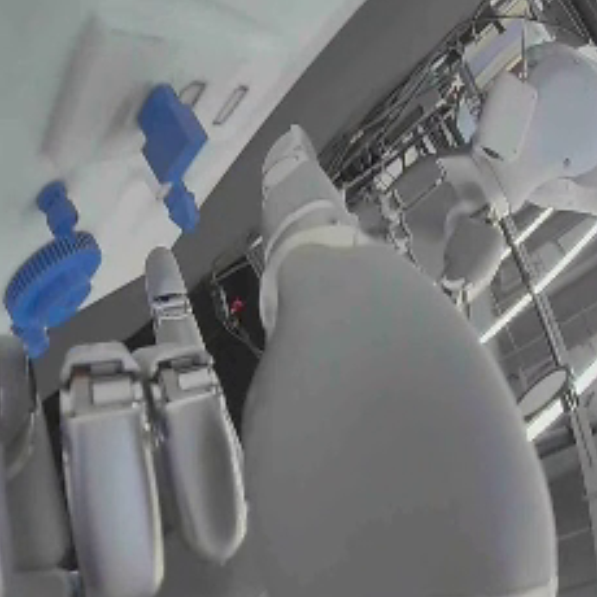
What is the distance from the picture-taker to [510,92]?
0.20m

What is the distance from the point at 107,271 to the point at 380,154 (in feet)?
1.79

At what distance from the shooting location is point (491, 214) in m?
0.26

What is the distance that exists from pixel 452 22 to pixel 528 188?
0.945 feet

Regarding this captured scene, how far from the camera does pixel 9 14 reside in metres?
0.06

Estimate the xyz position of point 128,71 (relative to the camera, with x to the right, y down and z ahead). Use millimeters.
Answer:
(-56, -62, 100)

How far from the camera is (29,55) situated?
7.1 centimetres

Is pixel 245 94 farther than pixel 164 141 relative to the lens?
Yes

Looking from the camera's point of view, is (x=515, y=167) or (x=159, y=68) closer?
(x=159, y=68)

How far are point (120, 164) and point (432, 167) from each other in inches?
9.48

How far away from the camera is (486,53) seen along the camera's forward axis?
0.69 meters

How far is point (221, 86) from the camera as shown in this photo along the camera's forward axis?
0.15 m

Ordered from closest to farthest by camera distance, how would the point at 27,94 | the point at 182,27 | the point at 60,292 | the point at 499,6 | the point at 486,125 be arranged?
the point at 27,94 → the point at 182,27 → the point at 60,292 → the point at 486,125 → the point at 499,6

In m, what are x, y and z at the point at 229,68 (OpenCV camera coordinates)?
(-0.030, -0.085, 0.146)

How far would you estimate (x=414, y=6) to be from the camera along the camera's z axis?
267 mm

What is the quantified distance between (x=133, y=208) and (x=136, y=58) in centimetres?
11.5

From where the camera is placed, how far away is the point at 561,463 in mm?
2581

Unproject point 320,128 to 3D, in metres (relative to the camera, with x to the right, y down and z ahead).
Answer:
(0.028, -0.163, 0.402)

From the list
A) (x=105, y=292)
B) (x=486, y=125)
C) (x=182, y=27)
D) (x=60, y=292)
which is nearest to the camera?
(x=182, y=27)

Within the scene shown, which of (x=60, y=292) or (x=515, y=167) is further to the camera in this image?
(x=515, y=167)

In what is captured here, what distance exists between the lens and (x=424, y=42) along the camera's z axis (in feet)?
1.31

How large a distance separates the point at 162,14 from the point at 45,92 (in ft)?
0.14

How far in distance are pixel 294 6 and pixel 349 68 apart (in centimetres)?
17.5
